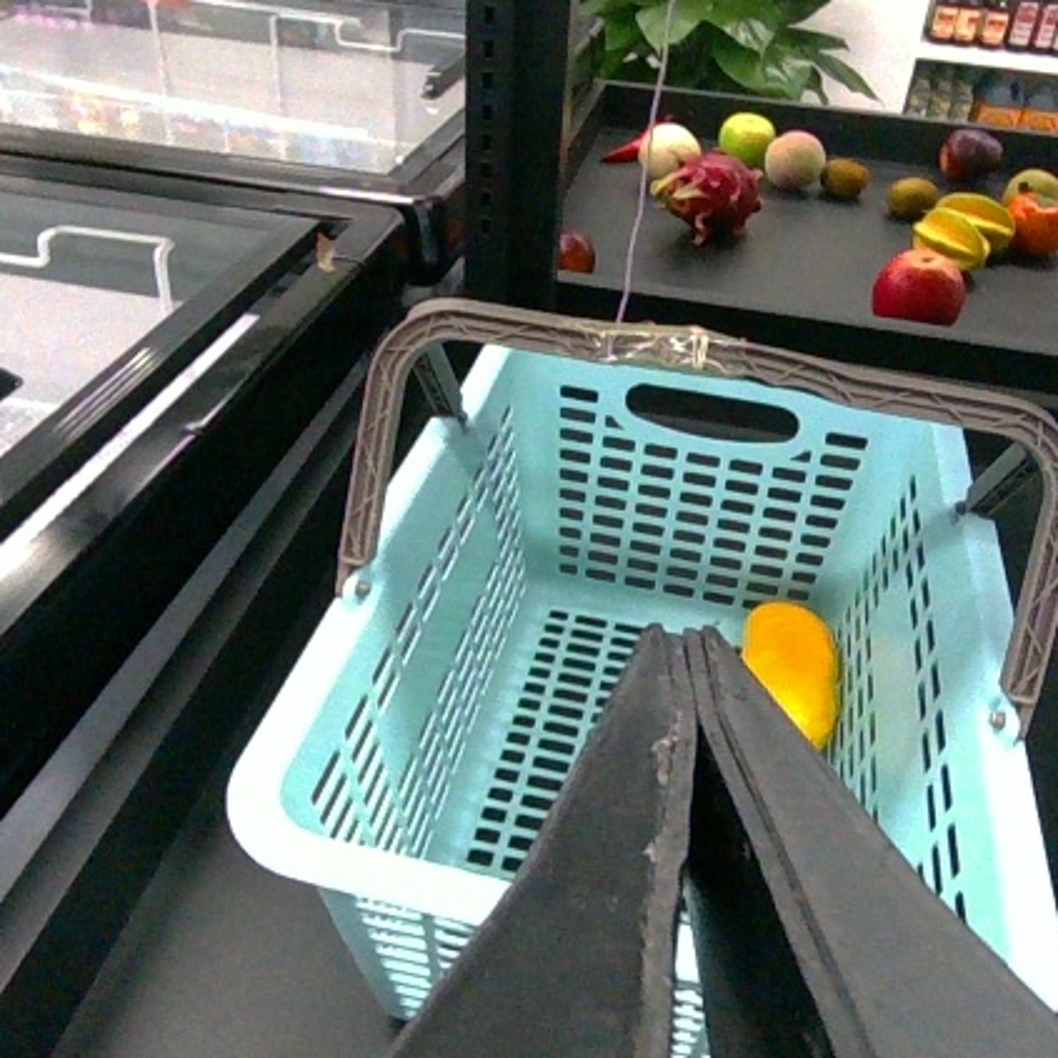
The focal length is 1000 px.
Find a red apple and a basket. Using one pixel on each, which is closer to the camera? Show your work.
Red apple: at (916, 283), depth ≈ 108.1 cm
Basket: at (579, 508), depth ≈ 68.2 cm
Depths: 68.2 < 108.1
Answer: basket
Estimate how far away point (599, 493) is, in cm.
67.3
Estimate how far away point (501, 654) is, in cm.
65.5
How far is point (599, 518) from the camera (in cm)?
68.3
